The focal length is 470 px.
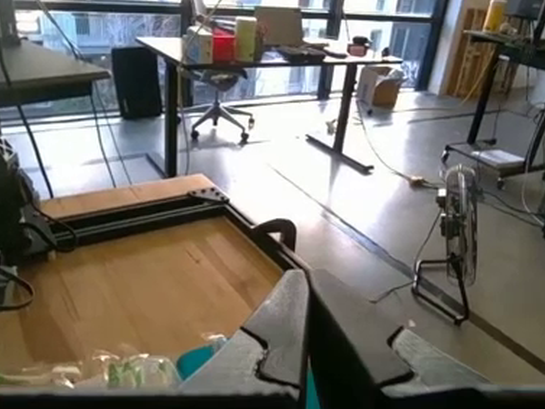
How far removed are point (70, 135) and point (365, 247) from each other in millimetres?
2272

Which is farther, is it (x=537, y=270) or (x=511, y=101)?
(x=511, y=101)

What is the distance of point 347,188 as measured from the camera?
3.131 metres

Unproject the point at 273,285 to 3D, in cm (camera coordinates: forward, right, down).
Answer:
(71.4, 0.2, 12.3)

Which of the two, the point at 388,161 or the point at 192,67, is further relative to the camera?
the point at 388,161

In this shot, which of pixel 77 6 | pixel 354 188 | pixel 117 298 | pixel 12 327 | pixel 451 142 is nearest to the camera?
pixel 12 327

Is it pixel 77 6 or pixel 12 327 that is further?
pixel 77 6

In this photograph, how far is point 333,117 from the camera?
14.509ft

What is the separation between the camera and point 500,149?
12.218 feet

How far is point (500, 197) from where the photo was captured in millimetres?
3244

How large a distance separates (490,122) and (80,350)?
4.611 metres

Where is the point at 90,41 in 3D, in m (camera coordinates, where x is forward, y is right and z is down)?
(3.545, -1.389, -1.244)

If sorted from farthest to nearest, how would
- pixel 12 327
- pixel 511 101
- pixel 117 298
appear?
pixel 511 101, pixel 117 298, pixel 12 327

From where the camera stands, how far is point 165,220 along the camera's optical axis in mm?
834

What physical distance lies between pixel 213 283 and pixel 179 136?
2993 mm

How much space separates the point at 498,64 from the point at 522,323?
6.961ft

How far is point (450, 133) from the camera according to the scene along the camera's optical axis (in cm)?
441.5

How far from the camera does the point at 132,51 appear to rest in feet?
11.452

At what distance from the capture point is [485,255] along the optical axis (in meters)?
2.519

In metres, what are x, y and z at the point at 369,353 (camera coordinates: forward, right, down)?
(0.066, 0.014, 0.021)

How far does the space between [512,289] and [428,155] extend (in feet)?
5.818

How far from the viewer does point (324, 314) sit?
0.084 metres

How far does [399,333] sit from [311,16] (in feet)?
15.968
